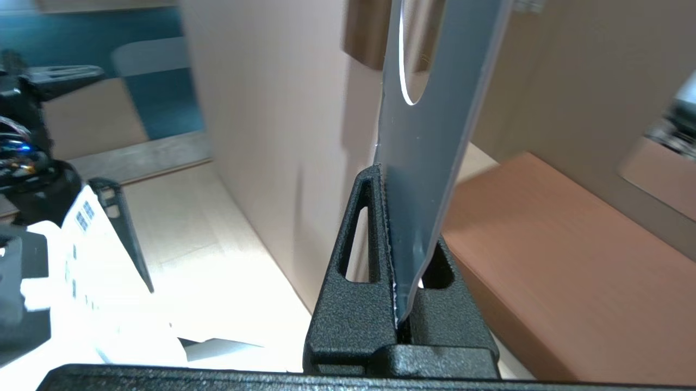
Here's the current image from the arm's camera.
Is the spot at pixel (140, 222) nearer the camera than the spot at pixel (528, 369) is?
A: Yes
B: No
B: No
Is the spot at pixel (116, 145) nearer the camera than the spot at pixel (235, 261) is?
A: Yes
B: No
B: No
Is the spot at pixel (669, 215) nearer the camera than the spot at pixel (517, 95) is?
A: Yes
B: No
A: Yes
